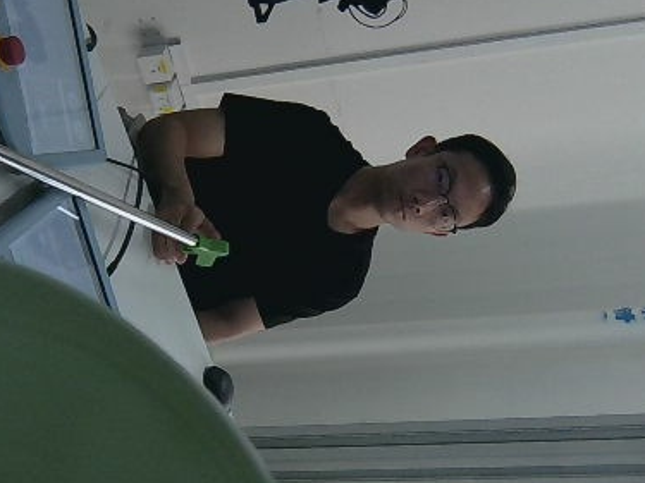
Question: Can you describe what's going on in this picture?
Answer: The view is turned sideways and shows a man with glasses and a dark T-shirt at a light-coloured work surface in a plain, pale-walled room. A shiny metal rod with a green end piece reaches across in front of him, and a large, rounded green shape fills one corner. Cables and a red knob-like object can also be seen near the edges.

Question: what is distance of the surface at (x=346, y=195) to the camera
(in centimeters)
Answer: Along the camera's viewing axis, the surface at (x=346, y=195) is 139.3 centimeters out.

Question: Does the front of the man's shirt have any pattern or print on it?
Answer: No, the shirt looks plain, with no visible pattern or print.

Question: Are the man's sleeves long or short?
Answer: Short, leaving his forearms bare

